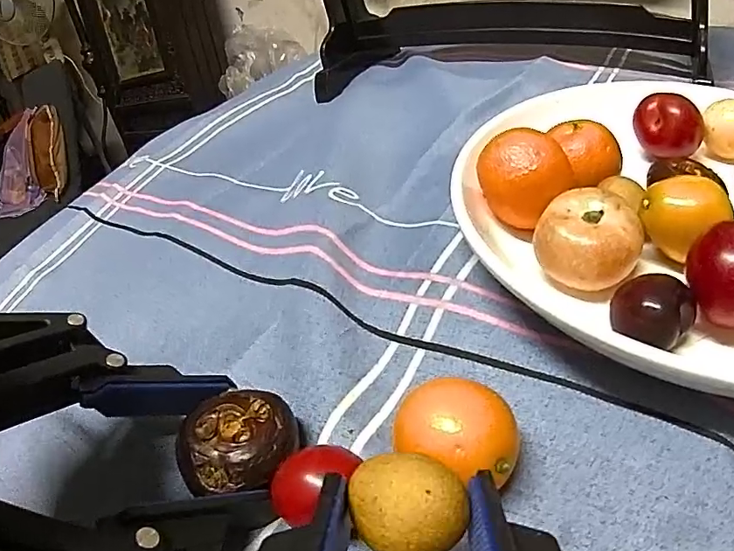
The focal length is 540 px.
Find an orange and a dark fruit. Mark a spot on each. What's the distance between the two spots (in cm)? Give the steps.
Orange: pixel (454, 421), depth ≈ 15.1 cm
Dark fruit: pixel (654, 307), depth ≈ 16.5 cm
Difference in the image plane ≈ 7.6 cm
Depth difference = 16.5 - 15.1 = 1.4 cm
Distance = √(difference in the image plane² + depth difference²) = √(7.6² + 1.4²) = 7.7 cm
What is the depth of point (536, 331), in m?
0.21
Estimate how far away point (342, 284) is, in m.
0.24
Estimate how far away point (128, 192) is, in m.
0.38
